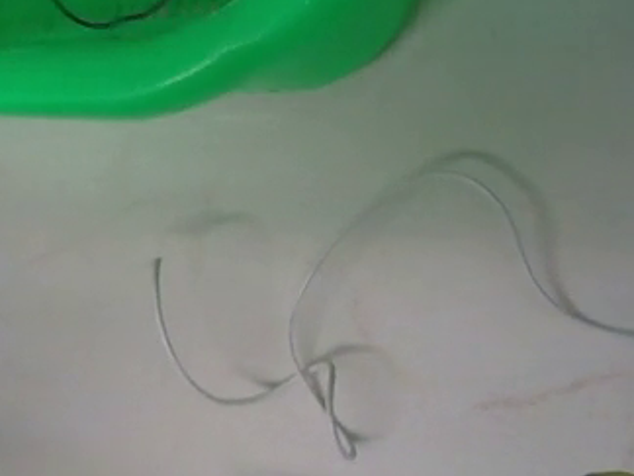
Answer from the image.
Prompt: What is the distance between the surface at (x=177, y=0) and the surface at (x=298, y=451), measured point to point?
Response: approximately 15.5 centimeters

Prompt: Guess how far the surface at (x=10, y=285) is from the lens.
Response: approximately 28.0 centimeters

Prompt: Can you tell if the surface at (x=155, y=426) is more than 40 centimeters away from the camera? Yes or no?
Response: no

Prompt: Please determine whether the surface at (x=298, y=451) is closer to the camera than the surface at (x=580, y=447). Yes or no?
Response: no

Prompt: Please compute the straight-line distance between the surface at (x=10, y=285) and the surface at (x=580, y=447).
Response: approximately 20.1 centimeters

